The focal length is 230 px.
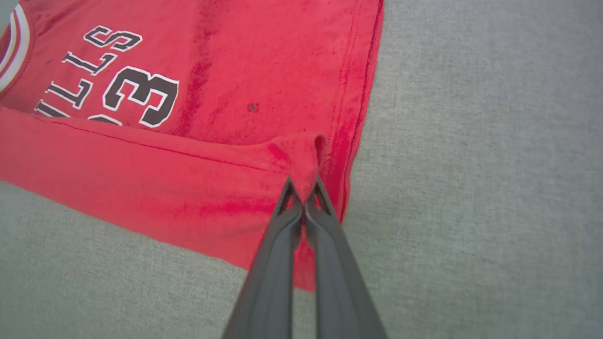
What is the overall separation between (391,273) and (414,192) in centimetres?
5.1

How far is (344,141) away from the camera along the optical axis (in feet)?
0.509

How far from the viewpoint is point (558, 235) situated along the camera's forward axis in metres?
0.127

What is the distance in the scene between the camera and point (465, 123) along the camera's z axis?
151 millimetres

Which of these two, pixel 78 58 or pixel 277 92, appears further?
pixel 78 58

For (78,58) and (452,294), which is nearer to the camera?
(452,294)

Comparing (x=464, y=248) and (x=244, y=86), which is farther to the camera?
(x=244, y=86)

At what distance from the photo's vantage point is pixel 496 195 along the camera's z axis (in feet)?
0.449

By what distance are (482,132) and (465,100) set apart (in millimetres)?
25

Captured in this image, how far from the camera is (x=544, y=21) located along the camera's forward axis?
17.2cm

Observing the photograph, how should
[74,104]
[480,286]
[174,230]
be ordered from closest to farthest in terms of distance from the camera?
[480,286] < [174,230] < [74,104]

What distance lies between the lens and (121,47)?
0.706ft

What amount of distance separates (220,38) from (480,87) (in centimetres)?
20.8

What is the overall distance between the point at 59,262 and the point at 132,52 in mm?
189

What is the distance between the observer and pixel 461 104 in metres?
0.155

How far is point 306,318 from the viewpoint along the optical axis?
13.6cm

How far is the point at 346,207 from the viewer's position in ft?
0.480

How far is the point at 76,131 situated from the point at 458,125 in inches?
10.73

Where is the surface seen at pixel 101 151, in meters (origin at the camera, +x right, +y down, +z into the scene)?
(-0.143, -0.011, 0.161)

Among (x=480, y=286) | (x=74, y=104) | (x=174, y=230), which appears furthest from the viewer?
(x=74, y=104)

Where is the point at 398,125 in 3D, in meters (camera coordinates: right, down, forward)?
(0.066, -0.028, 0.156)

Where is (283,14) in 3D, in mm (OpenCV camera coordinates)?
(-15, -134, 202)
